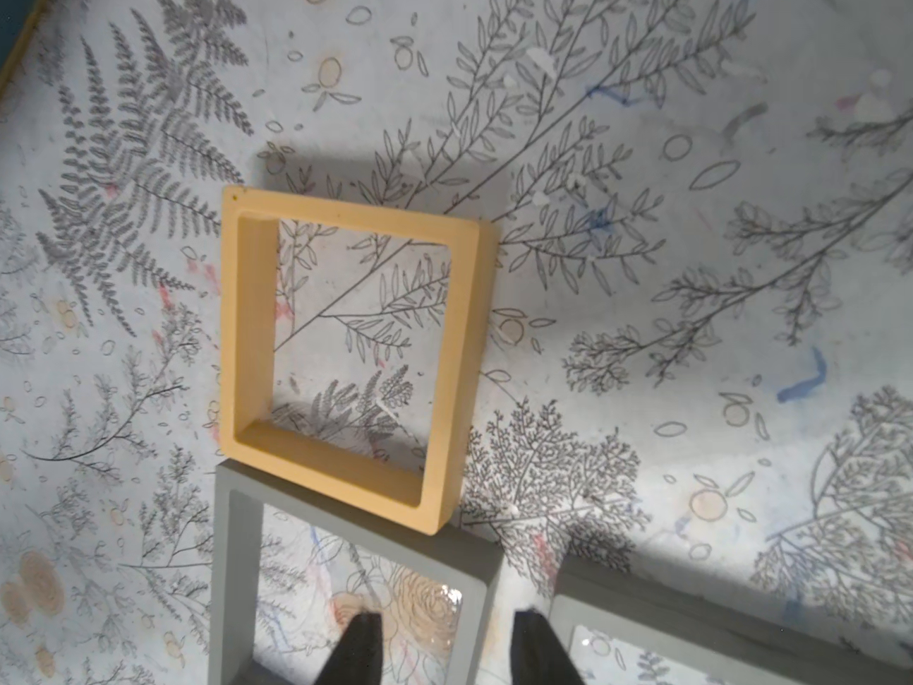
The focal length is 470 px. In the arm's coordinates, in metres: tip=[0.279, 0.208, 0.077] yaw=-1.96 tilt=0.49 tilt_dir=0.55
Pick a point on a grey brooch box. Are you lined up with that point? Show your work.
Grey brooch box: pixel (454, 557)
Going straight down, the gripper lands at: (528, 498)
Gap right in the image ≈ -0.020 m
Gap up in the image ≈ -0.016 m
Image right, in the arm's axes = (cos(yaw), sin(yaw)) = (cos(-1.96), sin(-1.96)) = (-0.379, -0.925)
Image up, in the arm's axes = (-sin(yaw), cos(yaw)) = (0.925, -0.379)
Move = gap right × image right + gap up × image up = -0.020 × (-0.379, -0.925) + (-0.016) × (0.925, -0.379) = (-0.007, 0.025) m
Target = tip + move = (0.279, 0.208) + (-0.007, 0.025) = (0.272, 0.233) m
Distance to move = √((-0.007)² + 0.025²) = 0.026 m
Lined up (within 0.02 m)? 0.026 ≥ 0.02, so no
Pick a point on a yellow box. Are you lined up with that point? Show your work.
Yellow box: pixel (417, 501)
Going straight down, the gripper lands at: (528, 498)
Gap right in the image ≈ -0.032 m
Gap up in the image ≈ 0.001 m
Image right, in the arm's axes = (cos(yaw), sin(yaw)) = (cos(-1.96), sin(-1.96)) = (-0.379, -0.925)
Image up, in the arm's axes = (-sin(yaw), cos(yaw)) = (0.925, -0.379)
Move = gap right × image right + gap up × image up = -0.032 × (-0.379, -0.925) + 0.001 × (0.925, -0.379) = (0.013, 0.029) m
Target = tip + move = (0.279, 0.208) + (0.013, 0.029) = (0.292, 0.237) m
Distance to move = √(0.013² + 0.029²) = 0.032 m
Lined up (within 0.02 m)? 0.032 ≥ 0.02, so no
